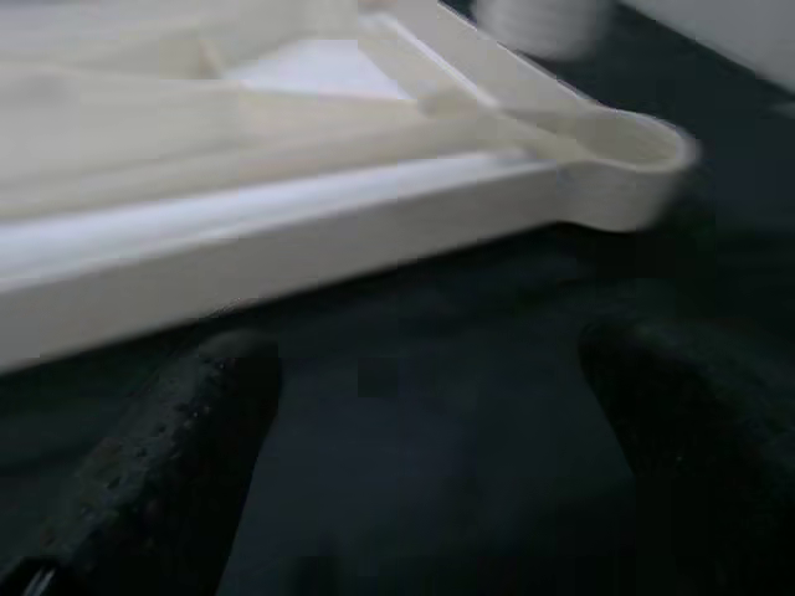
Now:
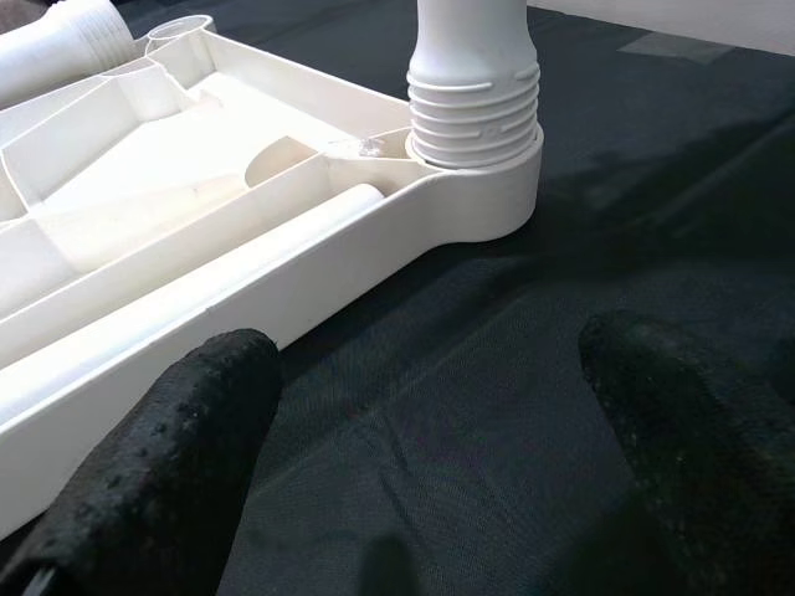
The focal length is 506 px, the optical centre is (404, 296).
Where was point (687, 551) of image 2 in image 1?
on the gripper
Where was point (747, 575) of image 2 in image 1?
on the gripper
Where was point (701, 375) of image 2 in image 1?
on the gripper
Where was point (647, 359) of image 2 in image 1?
on the gripper
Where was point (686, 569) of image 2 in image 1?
on the gripper
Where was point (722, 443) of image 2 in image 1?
on the gripper
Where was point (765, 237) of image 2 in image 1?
out of view
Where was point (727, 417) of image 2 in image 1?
on the gripper
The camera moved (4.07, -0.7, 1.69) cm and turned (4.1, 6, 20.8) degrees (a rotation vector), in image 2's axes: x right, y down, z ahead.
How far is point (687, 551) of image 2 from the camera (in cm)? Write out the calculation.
Match in image 1: it moves with the camera, so can't triangulate
Depth ≈ 7.0 cm
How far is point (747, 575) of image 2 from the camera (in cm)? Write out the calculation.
Match in image 1: it moves with the camera, so can't triangulate
Depth ≈ 6.0 cm
